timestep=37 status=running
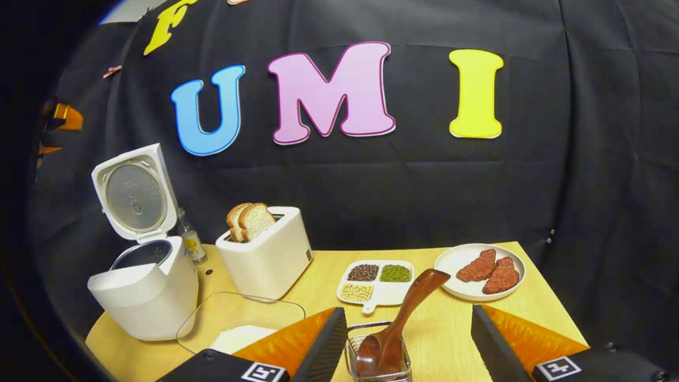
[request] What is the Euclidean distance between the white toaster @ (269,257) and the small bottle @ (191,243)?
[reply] 35.4 centimetres
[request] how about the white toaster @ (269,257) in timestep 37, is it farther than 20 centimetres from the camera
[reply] yep
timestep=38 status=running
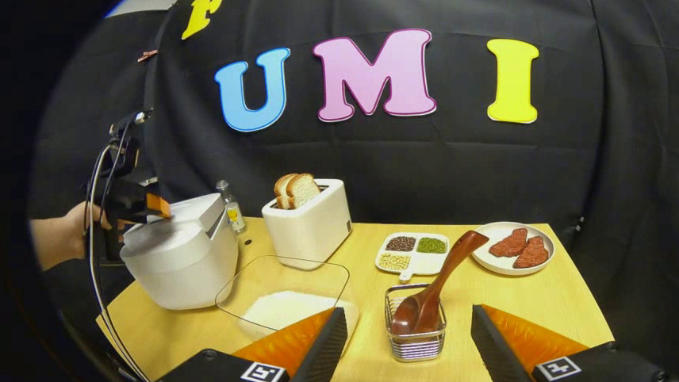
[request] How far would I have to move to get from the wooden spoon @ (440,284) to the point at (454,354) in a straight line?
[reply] 14.3 centimetres
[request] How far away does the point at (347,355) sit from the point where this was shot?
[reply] 30.2 centimetres
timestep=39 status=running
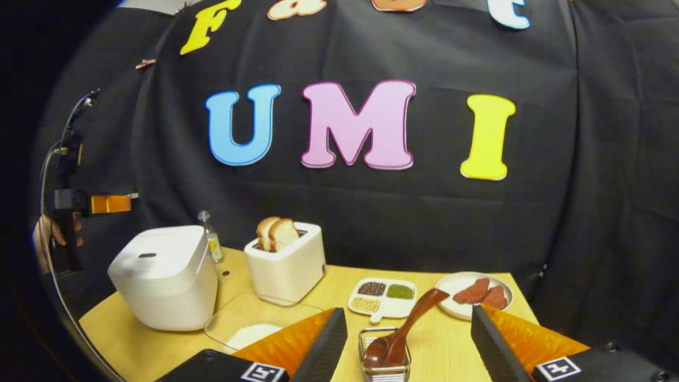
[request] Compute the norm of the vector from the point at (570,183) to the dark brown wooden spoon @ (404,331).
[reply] 82.3 centimetres
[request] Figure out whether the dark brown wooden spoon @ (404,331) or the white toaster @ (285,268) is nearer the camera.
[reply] the dark brown wooden spoon
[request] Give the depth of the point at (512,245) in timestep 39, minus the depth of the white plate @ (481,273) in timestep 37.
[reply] 28.2 centimetres
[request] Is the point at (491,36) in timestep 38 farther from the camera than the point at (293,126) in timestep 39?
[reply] nope
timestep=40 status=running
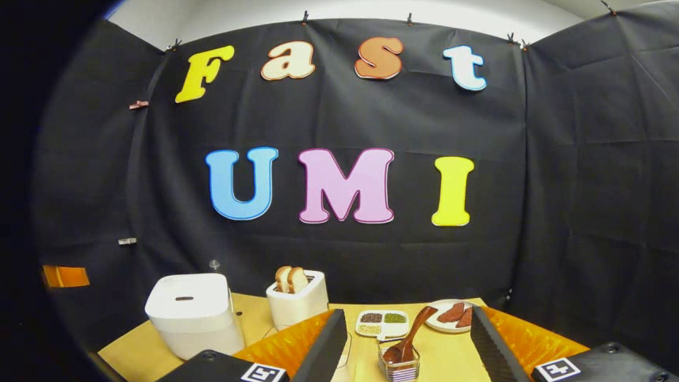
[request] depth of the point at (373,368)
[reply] 45.6 centimetres
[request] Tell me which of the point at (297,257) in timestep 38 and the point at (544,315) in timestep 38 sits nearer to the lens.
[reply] the point at (544,315) in timestep 38
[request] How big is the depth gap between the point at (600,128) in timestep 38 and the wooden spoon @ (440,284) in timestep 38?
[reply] 20.8 centimetres
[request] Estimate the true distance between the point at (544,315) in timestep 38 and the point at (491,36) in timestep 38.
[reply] 80.1 centimetres
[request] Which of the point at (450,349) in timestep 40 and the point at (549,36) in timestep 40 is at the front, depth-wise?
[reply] the point at (450,349) in timestep 40
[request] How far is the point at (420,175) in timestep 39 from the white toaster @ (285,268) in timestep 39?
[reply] 48.5 centimetres
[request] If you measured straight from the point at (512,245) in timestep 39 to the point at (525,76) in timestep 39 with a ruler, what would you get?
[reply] 68.4 centimetres
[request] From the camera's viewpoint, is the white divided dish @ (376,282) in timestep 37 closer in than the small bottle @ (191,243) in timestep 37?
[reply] yep
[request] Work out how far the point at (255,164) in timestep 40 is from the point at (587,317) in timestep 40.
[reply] 141.3 centimetres
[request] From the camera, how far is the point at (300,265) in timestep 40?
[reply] 93.9 centimetres
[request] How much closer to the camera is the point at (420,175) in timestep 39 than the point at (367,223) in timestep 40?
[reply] 19.1 centimetres
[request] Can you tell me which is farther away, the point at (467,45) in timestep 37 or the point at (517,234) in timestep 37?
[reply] the point at (517,234) in timestep 37
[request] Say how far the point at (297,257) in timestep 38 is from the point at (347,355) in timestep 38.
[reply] 27.7 centimetres
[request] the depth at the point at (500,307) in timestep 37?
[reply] 33.5 centimetres
